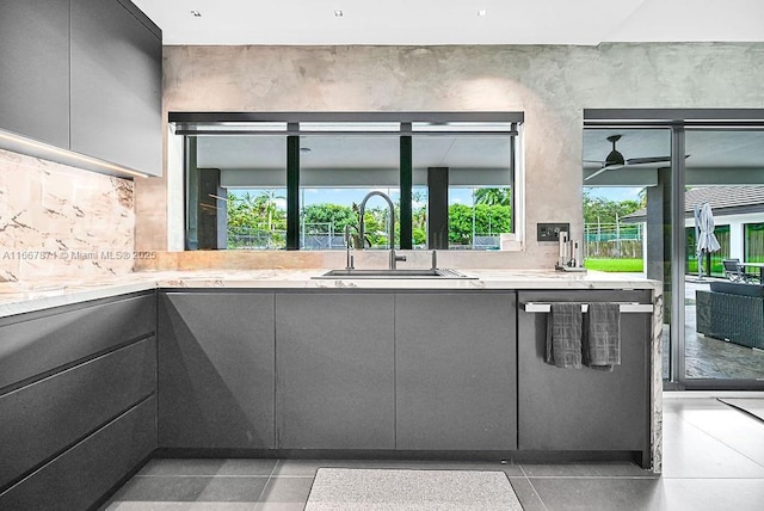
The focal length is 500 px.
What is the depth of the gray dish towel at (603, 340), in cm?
230.5
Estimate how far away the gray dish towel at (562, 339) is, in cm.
231.2
